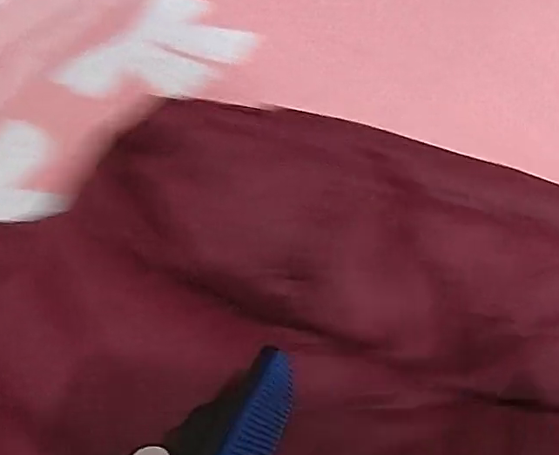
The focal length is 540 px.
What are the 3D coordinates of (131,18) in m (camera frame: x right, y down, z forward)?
(-0.101, -0.129, 0.318)

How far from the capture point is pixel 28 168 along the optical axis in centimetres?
23.9

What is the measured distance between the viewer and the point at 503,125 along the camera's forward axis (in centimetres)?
25.7

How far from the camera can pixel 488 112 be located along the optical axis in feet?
0.864

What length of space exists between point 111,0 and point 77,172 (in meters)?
0.163

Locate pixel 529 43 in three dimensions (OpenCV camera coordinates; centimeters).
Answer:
(15.8, -12.2, 30.7)

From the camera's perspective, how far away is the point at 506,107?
10.51 inches

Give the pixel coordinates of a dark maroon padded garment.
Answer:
[427,272]

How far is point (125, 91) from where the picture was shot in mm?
271

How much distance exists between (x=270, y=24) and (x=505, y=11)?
0.167 metres

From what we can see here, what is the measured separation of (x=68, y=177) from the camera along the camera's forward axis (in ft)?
0.770

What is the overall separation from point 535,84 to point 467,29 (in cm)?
6.4

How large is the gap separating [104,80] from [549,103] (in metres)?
0.251

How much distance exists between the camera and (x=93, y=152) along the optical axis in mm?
244

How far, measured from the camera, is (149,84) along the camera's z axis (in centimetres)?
27.5
